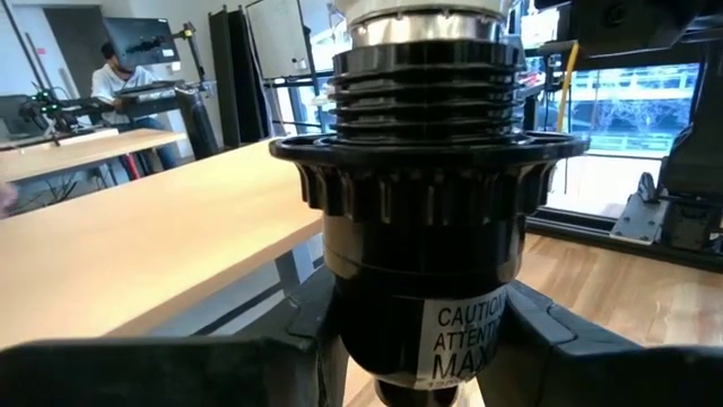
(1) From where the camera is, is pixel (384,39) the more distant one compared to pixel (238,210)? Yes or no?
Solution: No
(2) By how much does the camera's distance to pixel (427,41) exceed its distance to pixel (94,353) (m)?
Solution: 0.026m
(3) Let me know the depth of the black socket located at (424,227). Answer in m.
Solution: 0.062m
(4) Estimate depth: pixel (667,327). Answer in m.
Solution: 0.379m
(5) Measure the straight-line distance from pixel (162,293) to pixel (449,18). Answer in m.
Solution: 0.488m
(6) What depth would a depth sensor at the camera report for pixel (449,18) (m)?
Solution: 0.062m
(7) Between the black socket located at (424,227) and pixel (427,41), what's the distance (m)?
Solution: 0.032m
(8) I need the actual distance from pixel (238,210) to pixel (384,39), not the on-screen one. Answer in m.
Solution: 0.671m
